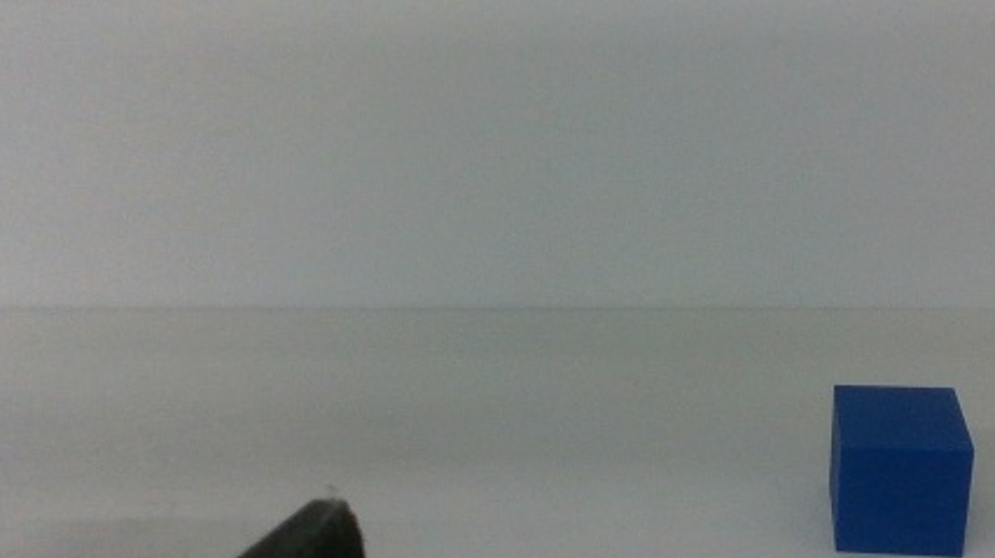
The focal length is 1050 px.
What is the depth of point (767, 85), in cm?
60.9
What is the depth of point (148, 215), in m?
0.671
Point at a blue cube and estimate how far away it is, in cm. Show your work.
Location: (902, 447)
Endpoints: (897, 551), (905, 388)
Size in the image = √((905 − 897)² + (551 − 388)²) = 163 px
Real size ≈ 6.8 cm
Distance = focal length × real size / size in the image = 1050 × 6.8 / 163 = 43.8 cm
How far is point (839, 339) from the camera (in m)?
0.616
